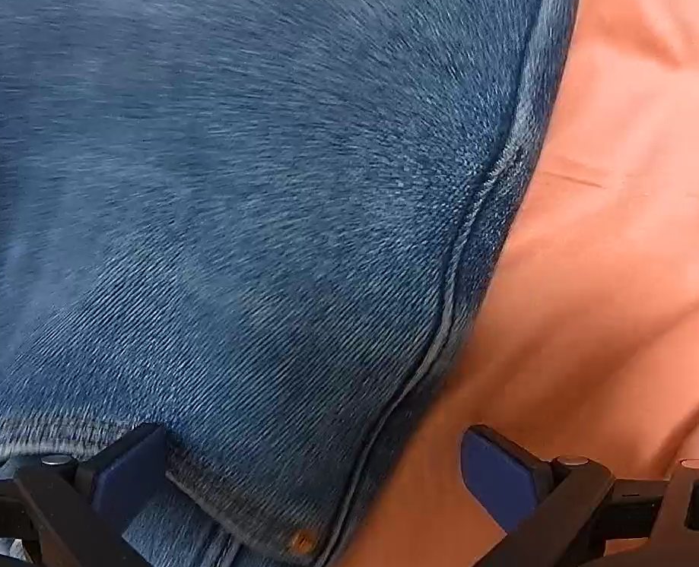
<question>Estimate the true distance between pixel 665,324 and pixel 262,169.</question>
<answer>4.5 in.</answer>
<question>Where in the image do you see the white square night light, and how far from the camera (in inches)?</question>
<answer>Not in view.</answer>
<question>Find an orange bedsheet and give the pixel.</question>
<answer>691,132</answer>
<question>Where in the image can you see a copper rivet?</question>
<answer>303,540</answer>
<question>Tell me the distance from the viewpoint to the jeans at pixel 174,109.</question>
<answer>5.9 in.</answer>
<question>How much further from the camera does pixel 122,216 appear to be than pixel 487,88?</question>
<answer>1.1 in.</answer>
